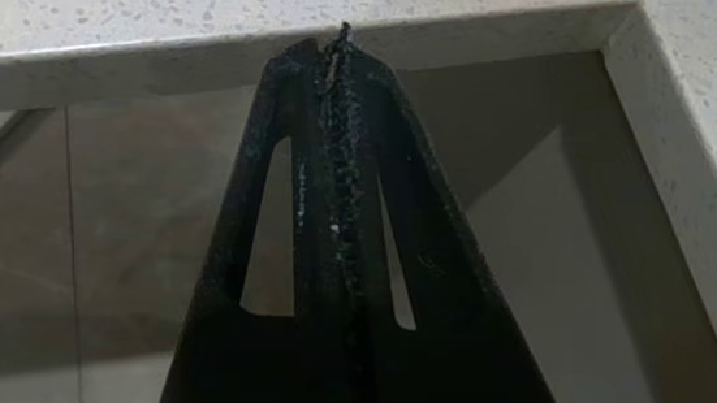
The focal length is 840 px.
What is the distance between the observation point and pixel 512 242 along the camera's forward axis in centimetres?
56.4

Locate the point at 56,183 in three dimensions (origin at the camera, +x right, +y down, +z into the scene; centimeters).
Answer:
(-44.3, -2.4, 117.7)

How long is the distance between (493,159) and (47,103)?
333 mm

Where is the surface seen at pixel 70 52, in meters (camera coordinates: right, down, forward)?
(-0.105, -0.054, 0.290)

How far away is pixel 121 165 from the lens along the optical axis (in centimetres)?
120.6

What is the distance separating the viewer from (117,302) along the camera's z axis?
112.8cm

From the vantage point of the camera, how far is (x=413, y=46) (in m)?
0.336

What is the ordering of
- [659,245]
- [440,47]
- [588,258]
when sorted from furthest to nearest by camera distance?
[588,258] → [659,245] → [440,47]

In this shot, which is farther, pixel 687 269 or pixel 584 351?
pixel 584 351

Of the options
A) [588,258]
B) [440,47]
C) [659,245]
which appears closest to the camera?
[440,47]

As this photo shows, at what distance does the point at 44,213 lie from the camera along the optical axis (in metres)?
1.156

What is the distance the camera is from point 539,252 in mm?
530

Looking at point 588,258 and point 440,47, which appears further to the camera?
point 588,258

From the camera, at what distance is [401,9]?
32.4 cm

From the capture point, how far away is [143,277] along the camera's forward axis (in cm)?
114.7

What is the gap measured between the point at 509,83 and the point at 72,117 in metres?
0.874

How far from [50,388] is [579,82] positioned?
2.828 feet

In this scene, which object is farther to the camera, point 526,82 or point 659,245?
point 526,82

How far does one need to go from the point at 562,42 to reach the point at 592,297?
0.169 m

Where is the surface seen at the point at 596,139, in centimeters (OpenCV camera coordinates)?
(11.9, -3.3, 44.4)

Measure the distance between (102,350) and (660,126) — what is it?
907 millimetres

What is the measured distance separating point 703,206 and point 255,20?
0.183 metres

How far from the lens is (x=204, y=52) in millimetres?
308
